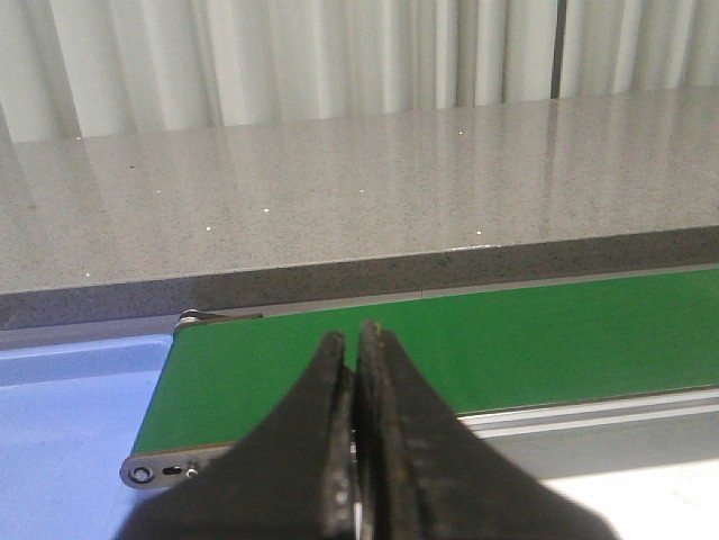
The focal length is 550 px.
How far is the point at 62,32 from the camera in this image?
100.5cm

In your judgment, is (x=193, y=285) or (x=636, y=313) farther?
(x=193, y=285)

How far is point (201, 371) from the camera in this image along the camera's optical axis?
0.438m

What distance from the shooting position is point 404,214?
63.4 cm

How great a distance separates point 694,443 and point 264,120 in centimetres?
93.7

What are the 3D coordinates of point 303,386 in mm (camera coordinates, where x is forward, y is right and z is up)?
(94, -10, -24)

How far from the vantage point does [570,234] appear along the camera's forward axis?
0.553m

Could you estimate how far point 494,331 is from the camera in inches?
17.94

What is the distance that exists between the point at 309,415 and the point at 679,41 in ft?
4.320

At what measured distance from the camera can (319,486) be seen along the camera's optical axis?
2.47 inches

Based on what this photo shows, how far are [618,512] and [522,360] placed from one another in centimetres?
11.6

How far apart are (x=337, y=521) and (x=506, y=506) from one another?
0.019 metres

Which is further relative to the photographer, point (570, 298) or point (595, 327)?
point (570, 298)

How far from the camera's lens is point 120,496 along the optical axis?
412 mm

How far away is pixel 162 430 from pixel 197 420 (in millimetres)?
23

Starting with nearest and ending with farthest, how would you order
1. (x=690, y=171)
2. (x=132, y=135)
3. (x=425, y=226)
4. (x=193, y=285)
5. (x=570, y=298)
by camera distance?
(x=570, y=298) → (x=193, y=285) → (x=425, y=226) → (x=690, y=171) → (x=132, y=135)

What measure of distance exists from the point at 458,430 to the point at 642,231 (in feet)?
1.770

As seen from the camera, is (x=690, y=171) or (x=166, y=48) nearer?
(x=690, y=171)

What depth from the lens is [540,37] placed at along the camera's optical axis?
3.626 feet

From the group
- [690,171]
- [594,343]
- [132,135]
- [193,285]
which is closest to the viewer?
[594,343]

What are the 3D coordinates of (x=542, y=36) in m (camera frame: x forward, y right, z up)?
(1.104, 0.361, 0.414)

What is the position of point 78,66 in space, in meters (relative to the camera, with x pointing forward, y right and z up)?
(1.035, -0.526, 0.331)

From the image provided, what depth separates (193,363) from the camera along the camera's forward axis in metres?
0.448
